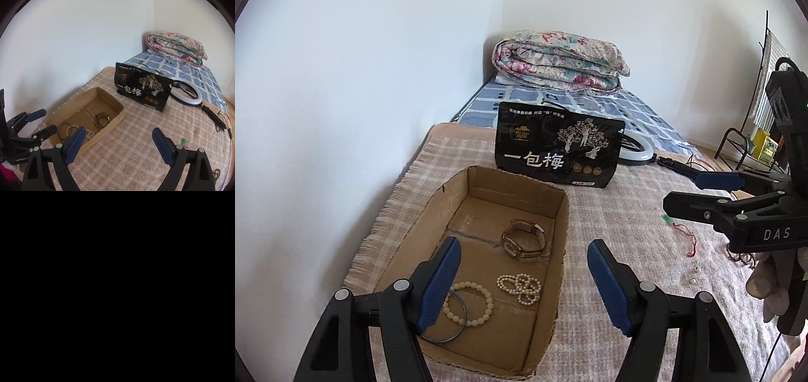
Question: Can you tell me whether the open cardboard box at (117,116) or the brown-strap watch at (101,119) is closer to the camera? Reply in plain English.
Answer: Looks like the open cardboard box.

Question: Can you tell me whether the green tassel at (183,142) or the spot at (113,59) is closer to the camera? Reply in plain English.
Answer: Looks like the green tassel at (183,142).

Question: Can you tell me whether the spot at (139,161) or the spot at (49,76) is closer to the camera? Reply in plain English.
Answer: Looks like the spot at (139,161).

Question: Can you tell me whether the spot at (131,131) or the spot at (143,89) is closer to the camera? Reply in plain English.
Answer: Looks like the spot at (131,131).

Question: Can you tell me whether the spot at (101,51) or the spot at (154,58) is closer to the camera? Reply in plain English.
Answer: Looks like the spot at (101,51).

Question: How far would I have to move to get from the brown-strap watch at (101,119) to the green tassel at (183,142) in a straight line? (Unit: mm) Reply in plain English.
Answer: Roughly 315 mm.

